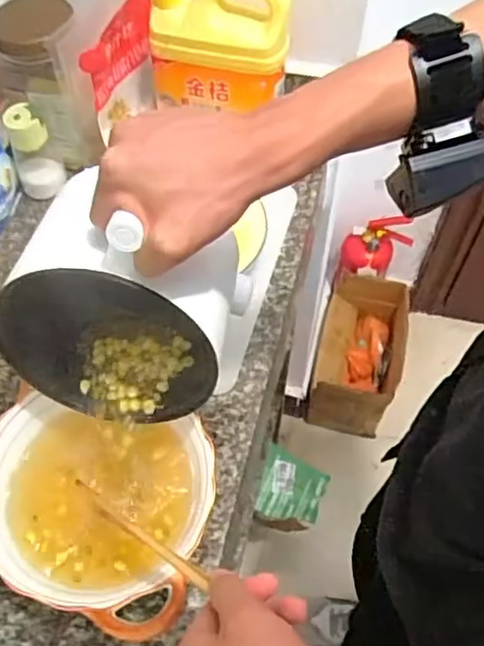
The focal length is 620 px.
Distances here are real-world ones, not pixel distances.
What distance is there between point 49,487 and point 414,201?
379mm

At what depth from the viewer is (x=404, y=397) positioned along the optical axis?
5.233 feet

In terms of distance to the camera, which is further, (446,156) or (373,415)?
(373,415)

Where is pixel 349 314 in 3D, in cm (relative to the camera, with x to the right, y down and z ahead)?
(24.5, -1.8, 144.7)

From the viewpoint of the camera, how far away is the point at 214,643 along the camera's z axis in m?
0.31

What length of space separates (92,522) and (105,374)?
126mm

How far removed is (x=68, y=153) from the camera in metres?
0.77

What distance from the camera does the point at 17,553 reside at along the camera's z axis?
0.48m

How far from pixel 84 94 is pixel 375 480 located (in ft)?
3.47

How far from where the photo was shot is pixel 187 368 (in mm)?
507

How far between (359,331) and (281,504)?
1.782ft

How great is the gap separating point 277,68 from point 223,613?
1.735ft

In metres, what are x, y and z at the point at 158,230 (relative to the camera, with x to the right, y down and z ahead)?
(-0.047, -0.051, 0.341)

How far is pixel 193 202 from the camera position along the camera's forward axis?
1.126 ft

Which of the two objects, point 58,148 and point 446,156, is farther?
point 58,148

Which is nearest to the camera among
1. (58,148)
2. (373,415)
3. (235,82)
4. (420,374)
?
(235,82)

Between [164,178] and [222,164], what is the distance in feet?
0.11

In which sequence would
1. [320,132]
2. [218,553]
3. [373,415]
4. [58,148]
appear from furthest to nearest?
[373,415] > [58,148] > [218,553] > [320,132]

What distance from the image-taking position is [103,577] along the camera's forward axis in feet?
1.59

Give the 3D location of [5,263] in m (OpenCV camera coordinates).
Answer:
(-0.277, -0.070, 0.706)

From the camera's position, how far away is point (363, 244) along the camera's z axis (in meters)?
1.39

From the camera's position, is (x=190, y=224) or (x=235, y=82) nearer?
(x=190, y=224)

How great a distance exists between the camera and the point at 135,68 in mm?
726
